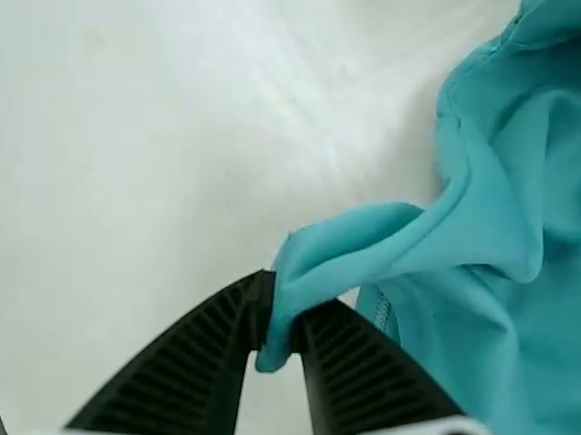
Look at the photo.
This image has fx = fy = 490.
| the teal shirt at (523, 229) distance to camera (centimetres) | 18.1 |
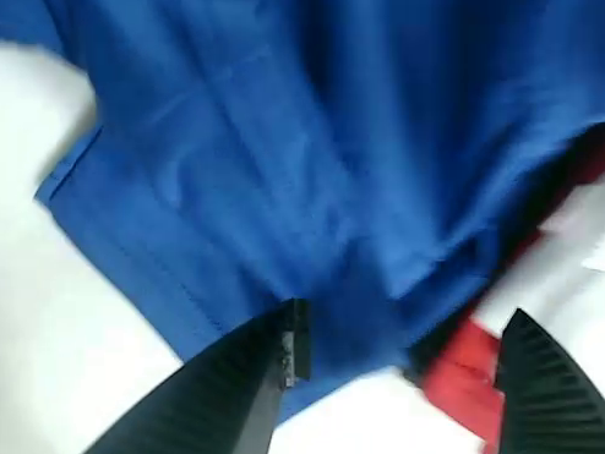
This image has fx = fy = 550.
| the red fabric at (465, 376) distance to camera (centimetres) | 16.0 |
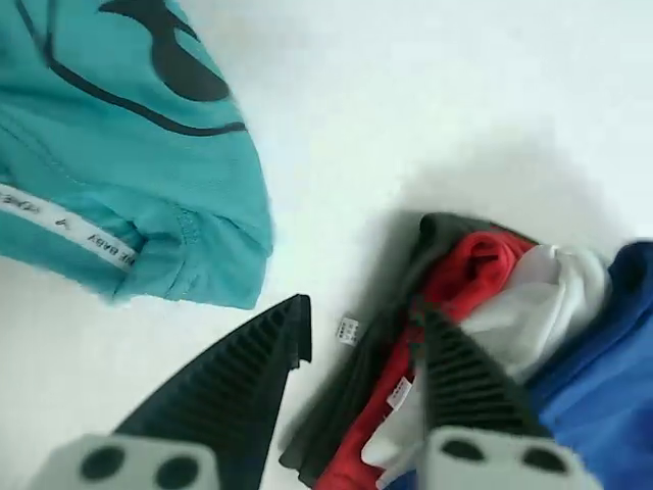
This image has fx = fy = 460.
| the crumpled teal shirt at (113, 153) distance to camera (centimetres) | 20.2 |
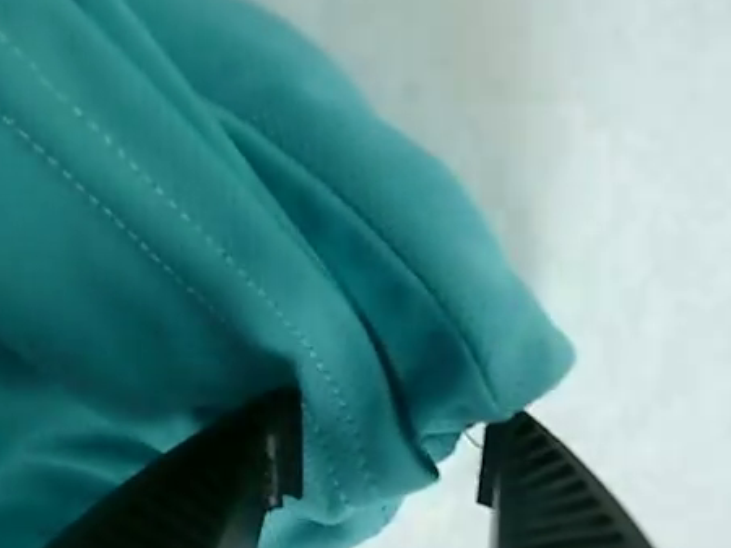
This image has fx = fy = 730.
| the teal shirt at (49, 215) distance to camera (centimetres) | 10.7 |
